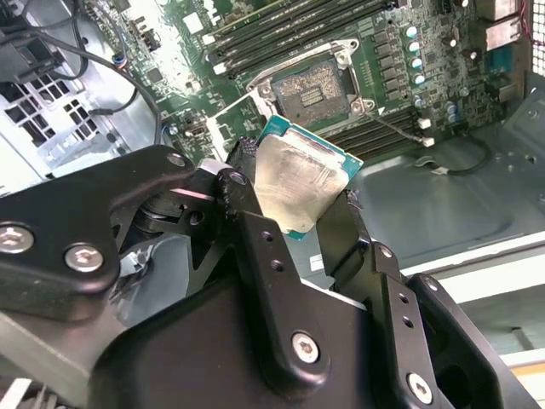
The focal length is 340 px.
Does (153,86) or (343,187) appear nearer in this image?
(343,187)

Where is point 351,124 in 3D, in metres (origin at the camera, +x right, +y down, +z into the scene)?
(0.076, -0.074, 0.320)

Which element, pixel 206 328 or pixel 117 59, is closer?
pixel 206 328

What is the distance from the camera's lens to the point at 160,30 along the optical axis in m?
0.277

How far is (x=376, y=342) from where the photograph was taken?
0.262 feet

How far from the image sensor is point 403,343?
7.7cm

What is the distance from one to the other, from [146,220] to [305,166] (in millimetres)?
70

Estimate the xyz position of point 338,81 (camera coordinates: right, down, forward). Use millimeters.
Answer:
(59, -106, 295)

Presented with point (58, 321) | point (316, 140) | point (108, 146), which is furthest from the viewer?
point (108, 146)

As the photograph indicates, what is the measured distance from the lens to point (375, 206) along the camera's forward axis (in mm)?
303

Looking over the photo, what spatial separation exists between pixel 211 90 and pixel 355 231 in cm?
22.6

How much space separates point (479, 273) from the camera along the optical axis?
0.224 metres

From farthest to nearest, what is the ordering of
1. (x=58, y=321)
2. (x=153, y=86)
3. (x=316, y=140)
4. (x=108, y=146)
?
(x=153, y=86), (x=108, y=146), (x=316, y=140), (x=58, y=321)

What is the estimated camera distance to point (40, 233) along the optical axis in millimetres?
60

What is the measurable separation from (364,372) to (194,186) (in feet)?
0.233

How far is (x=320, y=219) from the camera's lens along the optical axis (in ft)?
0.517

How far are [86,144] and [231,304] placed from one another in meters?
0.274

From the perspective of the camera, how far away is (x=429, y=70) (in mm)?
291

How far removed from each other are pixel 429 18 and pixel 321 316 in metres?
0.281

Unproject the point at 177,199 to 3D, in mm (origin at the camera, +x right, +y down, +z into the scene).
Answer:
(-28, -1, 102)

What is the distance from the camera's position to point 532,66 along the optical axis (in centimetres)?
25.3

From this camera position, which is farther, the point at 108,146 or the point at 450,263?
the point at 108,146

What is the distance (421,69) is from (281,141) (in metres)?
0.219
